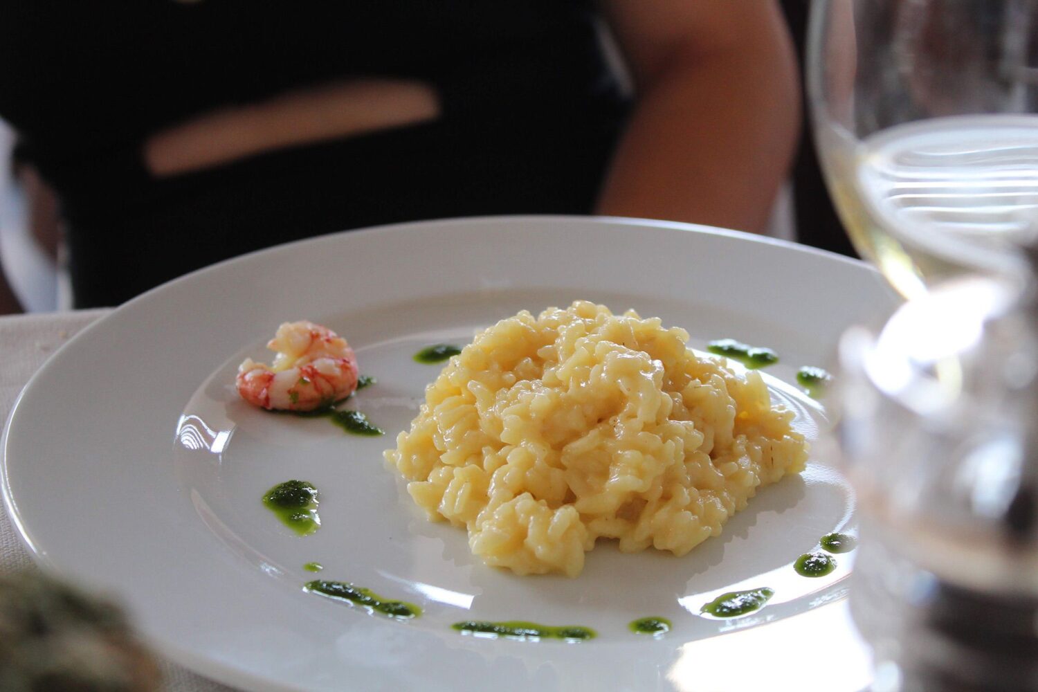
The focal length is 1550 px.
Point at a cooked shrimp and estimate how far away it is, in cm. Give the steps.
Position in the image: (300, 369)
Opposite edges: (238, 388), (354, 355)
Span in the image = √((354 − 238)² + (388 − 355)²) = 121 px
Physical span ≈ 3.6 cm
Distance = focal length × physical span / span in the image = 1550 × 3.6 / 121 = 46.1 cm
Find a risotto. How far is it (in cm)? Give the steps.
Position in the image: (591, 441)
Opposite edges: (385, 453), (799, 434)
Span in the image = √((799 − 385)² + (453 − 434)²) = 414 px
Physical span ≈ 10.8 cm
Distance = focal length × physical span / span in the image = 1550 × 10.8 / 414 = 40.4 cm
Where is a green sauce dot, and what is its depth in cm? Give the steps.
Position in the image: (524, 630)
Opposite edges: (450, 625), (595, 634)
Span in the image = √((595 − 450)² + (634 − 625)²) = 145 px
Physical span ≈ 3.3 cm
Distance = focal length × physical span / span in the image = 1550 × 3.3 / 145 = 35.3 cm
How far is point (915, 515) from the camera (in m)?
0.23
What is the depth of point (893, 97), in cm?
29.6
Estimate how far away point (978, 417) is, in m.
0.23
